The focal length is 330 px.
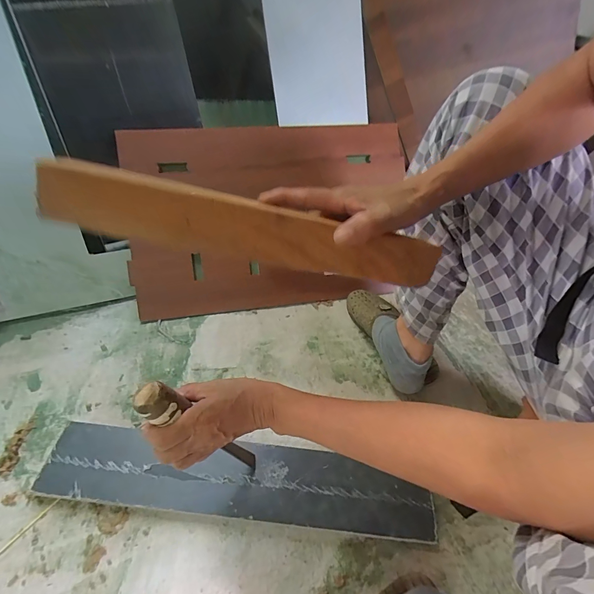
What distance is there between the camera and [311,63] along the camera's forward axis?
950 mm

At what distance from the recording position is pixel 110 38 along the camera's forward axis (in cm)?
76.0

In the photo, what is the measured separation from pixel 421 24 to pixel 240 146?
544 millimetres

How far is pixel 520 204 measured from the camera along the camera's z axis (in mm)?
372

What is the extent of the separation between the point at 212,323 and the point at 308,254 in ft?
1.395

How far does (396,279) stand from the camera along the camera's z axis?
0.996ft

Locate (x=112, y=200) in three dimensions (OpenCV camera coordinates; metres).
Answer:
(-0.122, -0.064, 0.220)

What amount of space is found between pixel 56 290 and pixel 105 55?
2.011 feet

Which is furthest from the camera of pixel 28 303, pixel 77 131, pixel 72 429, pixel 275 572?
pixel 77 131

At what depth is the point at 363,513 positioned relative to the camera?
43.6 centimetres

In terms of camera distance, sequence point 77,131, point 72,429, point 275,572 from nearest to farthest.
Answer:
point 275,572
point 72,429
point 77,131

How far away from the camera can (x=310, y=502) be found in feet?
1.445

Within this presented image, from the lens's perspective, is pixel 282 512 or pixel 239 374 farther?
pixel 239 374

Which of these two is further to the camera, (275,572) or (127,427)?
(127,427)

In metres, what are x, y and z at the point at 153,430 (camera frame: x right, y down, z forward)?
(-0.134, 0.125, 0.310)

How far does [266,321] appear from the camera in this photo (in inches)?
26.07

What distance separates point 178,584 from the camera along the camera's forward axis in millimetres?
394

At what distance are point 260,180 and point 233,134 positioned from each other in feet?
0.318

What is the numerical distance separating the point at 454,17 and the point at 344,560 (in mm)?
1118

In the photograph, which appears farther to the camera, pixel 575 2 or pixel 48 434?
pixel 575 2

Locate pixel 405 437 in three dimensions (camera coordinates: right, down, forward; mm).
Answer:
(88, 113, 268)

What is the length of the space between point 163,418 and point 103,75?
3.030 ft

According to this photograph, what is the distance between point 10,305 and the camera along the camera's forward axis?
0.638 m
